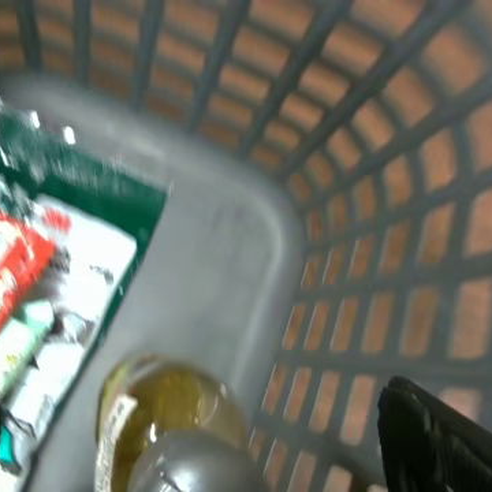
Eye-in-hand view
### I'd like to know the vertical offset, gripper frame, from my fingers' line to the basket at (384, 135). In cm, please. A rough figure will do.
up: 3

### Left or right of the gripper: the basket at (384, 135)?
right

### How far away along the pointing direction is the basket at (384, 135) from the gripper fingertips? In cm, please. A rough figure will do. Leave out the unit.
13

